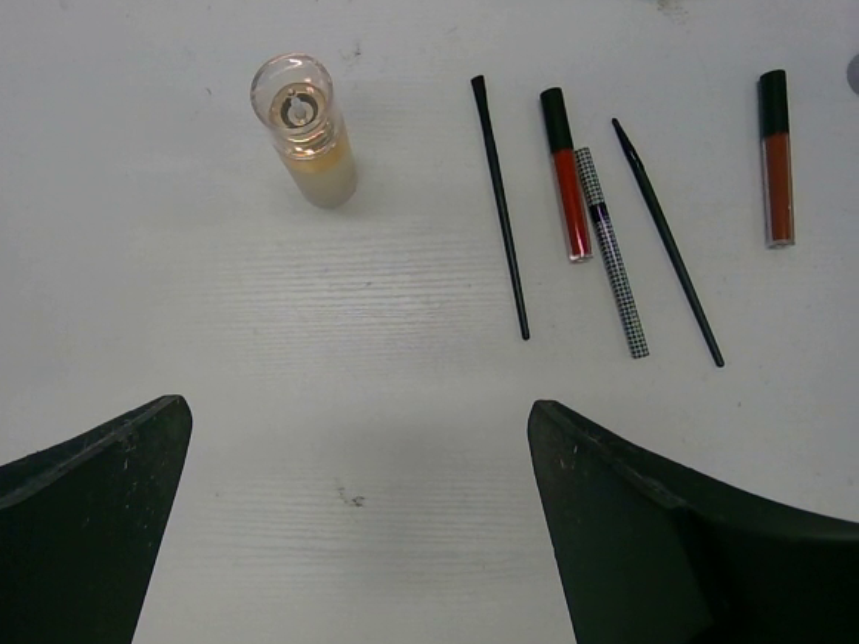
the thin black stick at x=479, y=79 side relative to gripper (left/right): Right.
